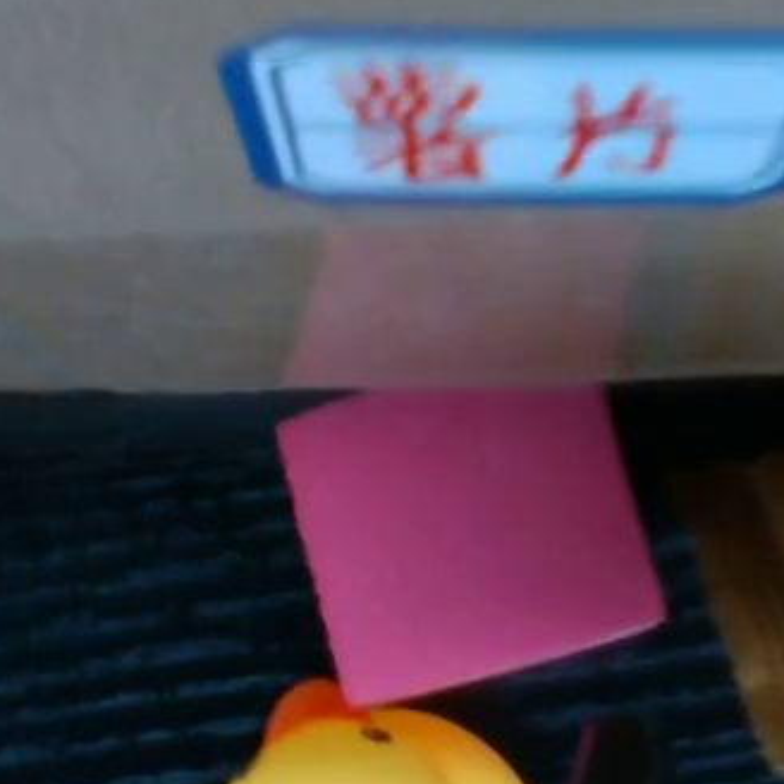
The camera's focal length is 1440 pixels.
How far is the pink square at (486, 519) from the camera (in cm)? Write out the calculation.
Real size ≈ 3.6 cm
Opposite edges: (310, 567), (627, 482)
Size in pixels = √((627 - 310)² + (567 - 482)²) = 328 px
Distance from the camera = focal length · real size / size in pixels = 1440 · 3.6 / 328 = 15.8 cm
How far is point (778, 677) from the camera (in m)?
0.164
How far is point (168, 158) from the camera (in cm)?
9.2
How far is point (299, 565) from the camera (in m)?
0.190
